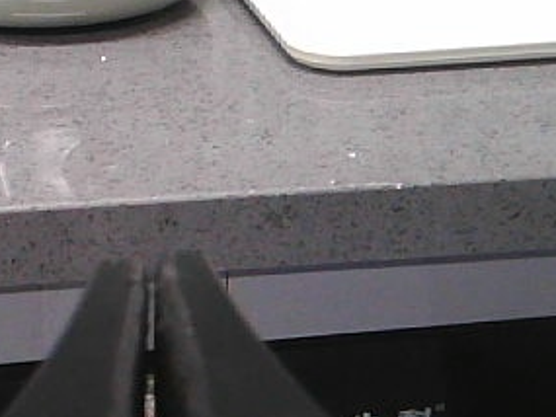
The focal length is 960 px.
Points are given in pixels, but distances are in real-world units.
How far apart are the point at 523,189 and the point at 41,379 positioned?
1.317ft

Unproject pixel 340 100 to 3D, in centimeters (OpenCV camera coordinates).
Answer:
(3.4, -5.9, 53.8)

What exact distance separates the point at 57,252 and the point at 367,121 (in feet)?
0.59

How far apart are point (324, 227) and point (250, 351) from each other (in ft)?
1.18

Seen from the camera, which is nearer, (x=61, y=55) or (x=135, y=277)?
(x=135, y=277)

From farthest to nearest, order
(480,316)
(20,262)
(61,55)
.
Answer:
1. (61,55)
2. (480,316)
3. (20,262)

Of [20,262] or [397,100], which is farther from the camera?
[397,100]

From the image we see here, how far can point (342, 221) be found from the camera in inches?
17.87

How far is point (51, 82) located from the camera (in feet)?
1.80

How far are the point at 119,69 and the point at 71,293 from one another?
0.17 meters

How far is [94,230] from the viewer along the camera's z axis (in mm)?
429

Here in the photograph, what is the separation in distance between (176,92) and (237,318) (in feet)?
1.48

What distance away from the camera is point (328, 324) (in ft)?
1.62

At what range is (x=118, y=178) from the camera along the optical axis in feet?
1.46

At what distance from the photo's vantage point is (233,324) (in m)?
0.10

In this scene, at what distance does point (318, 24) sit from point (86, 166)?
24.2 centimetres

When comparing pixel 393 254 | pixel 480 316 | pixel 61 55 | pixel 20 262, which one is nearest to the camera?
pixel 20 262

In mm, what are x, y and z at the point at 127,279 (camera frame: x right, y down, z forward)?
(-17, 8, 112)

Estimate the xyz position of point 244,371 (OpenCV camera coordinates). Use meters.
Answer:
(-0.003, 0.015, 0.091)

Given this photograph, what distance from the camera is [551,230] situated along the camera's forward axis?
481mm

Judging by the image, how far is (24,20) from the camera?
1.965 feet

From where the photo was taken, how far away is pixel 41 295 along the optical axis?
44.5 cm
